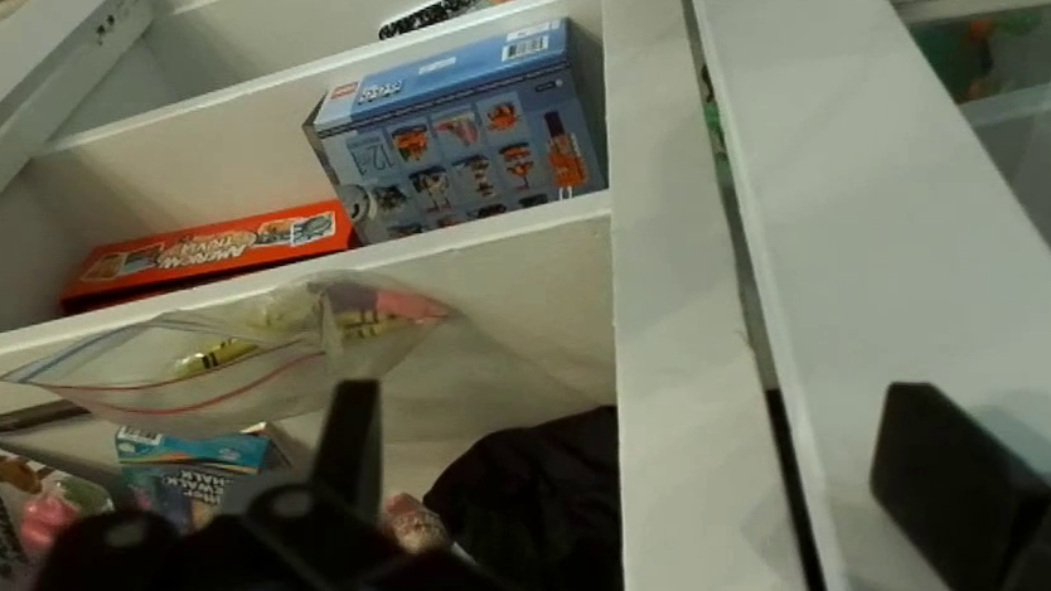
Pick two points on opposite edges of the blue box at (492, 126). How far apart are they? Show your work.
Actual size ≈ 19.6 cm
Edge pixels: (328, 171), (583, 102)
Apparent size = √((583 - 328)² + (171 - 102)²) = 264 px
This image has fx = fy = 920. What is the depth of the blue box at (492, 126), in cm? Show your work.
Depth = focal length · actual size / apparent size = 920 · 19.6 / 264 = 68.3 cm
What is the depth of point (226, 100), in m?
0.742
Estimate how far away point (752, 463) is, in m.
0.261
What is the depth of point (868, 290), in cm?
20.6
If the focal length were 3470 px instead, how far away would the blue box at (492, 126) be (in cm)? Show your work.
Depth = focal length · actual size / apparent size = 3470 · 19.6 / 264 = 257.6 cm
